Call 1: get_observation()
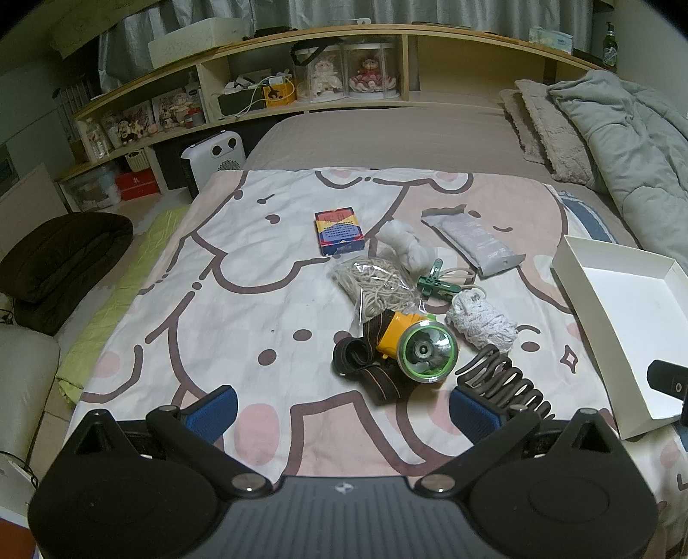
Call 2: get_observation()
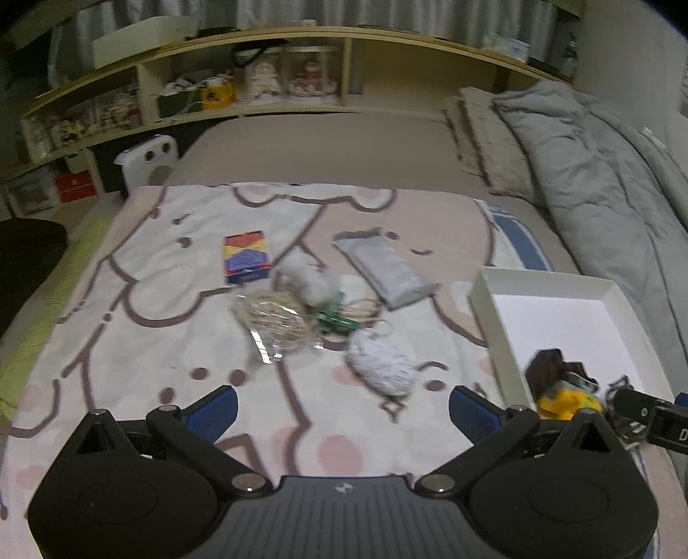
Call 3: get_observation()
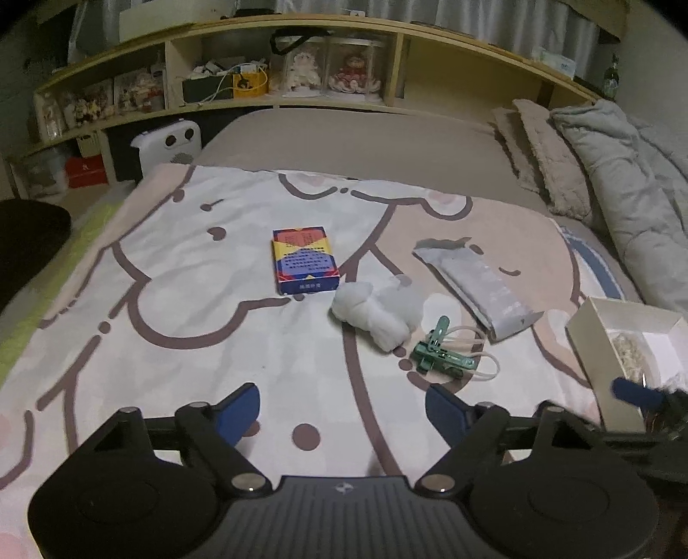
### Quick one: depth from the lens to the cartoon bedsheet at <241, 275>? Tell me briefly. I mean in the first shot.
40 cm from the camera.

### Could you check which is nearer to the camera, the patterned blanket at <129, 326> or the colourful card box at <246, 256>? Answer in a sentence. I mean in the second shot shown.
The patterned blanket is nearer.

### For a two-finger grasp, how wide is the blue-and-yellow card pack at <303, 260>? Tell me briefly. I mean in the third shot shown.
About 6 cm.

